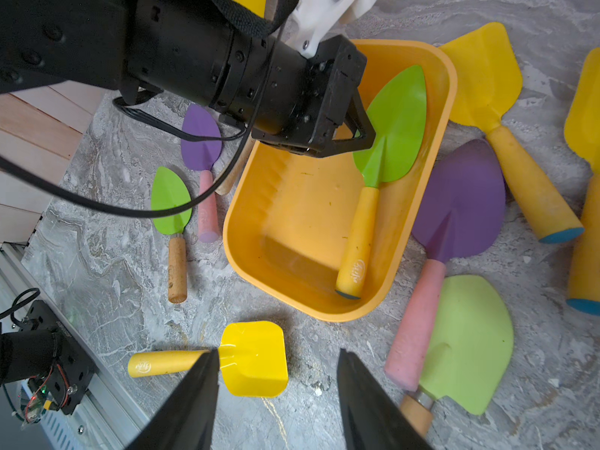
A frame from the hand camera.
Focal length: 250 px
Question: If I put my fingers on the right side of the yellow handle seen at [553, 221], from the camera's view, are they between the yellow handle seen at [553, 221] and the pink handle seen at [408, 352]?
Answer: No.

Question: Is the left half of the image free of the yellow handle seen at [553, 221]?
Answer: Yes.

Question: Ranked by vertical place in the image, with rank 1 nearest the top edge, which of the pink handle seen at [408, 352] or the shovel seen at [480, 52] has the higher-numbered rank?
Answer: The pink handle.

